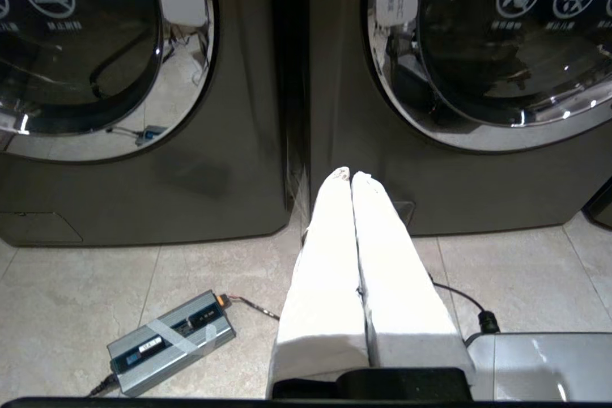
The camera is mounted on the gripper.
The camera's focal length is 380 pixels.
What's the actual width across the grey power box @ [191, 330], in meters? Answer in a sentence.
Edge to edge, the grey power box @ [191, 330] spans 0.10 meters.
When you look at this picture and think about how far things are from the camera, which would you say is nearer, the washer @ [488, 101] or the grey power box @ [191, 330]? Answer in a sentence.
Between the washer @ [488, 101] and the grey power box @ [191, 330], the one closer to the camera is the washer.
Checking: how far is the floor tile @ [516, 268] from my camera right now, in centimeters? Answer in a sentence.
The floor tile @ [516, 268] has a depth from the camera of 86 centimeters.
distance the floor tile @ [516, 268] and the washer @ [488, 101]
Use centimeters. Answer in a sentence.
The estimated distance from the washer @ [488, 101] to the floor tile @ [516, 268] is 45 centimeters.
